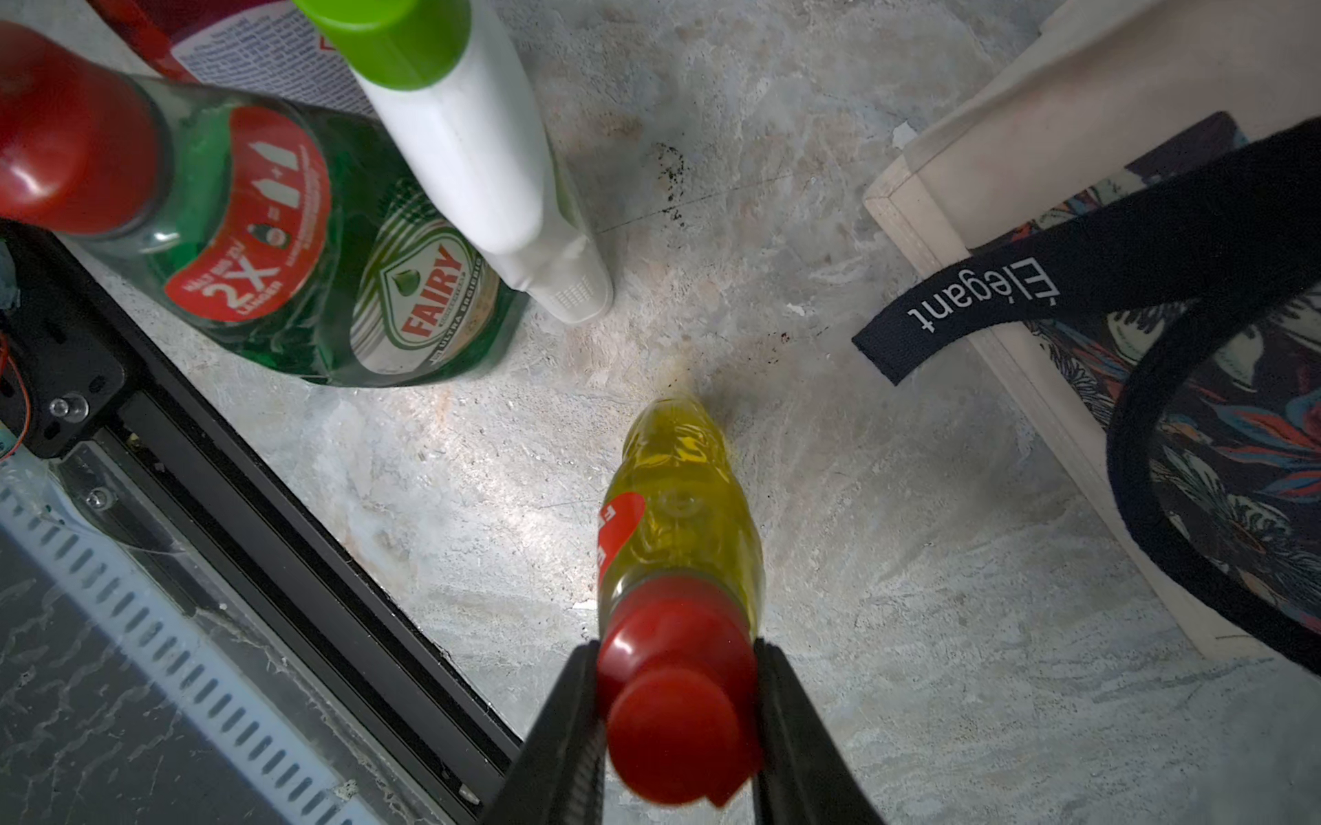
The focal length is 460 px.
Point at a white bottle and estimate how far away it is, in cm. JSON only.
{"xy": [428, 53], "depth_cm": 9.5}
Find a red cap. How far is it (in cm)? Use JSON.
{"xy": [676, 665], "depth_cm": 7.1}
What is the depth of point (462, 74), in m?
0.10
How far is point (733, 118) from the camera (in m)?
0.27
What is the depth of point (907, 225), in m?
0.26
